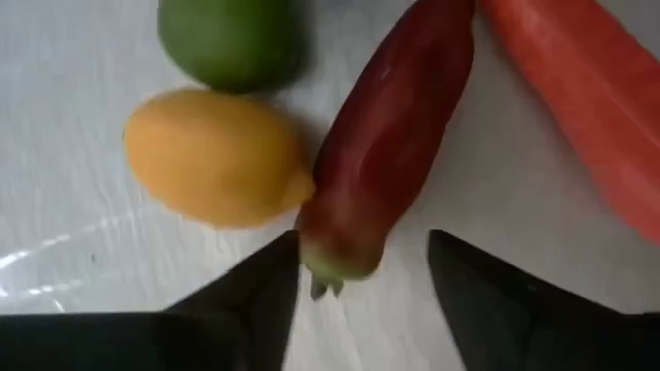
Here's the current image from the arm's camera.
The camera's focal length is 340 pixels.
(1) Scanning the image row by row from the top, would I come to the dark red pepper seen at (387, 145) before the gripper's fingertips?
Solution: Yes.
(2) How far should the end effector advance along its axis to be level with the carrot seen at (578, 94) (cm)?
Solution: 2.7 cm.
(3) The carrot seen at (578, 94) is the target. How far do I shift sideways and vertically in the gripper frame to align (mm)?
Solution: Right 78 mm / up 47 mm.
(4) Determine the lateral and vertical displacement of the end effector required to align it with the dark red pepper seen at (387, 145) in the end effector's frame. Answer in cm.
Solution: Right 0.8 cm / up 3.0 cm.
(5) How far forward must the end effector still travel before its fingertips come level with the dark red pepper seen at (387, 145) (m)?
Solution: 0.016 m.
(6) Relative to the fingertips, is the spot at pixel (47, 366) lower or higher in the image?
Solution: Lower.
